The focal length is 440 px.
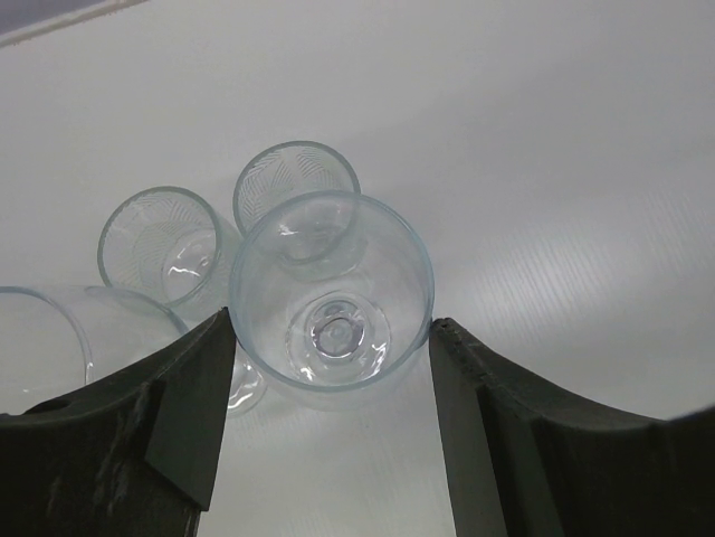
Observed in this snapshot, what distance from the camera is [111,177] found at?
0.361 m

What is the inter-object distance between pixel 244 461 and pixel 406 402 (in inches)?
4.82

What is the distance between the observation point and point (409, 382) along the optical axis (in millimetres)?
314

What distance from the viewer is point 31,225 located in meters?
0.356

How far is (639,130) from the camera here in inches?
13.48

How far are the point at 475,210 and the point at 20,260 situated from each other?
366mm

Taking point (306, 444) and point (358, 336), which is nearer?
point (358, 336)

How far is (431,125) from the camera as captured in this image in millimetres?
353

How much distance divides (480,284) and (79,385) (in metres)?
0.311

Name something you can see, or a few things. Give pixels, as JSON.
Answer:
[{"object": "clear wine glass", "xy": [332, 295]}]

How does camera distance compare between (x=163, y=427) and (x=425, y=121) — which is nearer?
(x=163, y=427)

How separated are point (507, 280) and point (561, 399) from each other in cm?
25.8

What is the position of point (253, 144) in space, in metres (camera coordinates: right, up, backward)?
(-0.088, 0.106, -0.359)

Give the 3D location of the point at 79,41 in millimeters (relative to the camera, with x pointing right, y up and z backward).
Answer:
(-253, 209, -391)

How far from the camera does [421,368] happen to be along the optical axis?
316mm

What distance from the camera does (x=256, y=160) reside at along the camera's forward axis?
9.22 inches

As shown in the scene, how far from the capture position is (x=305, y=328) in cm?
15.8

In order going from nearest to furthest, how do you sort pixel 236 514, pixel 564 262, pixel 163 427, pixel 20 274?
1. pixel 163 427
2. pixel 236 514
3. pixel 564 262
4. pixel 20 274
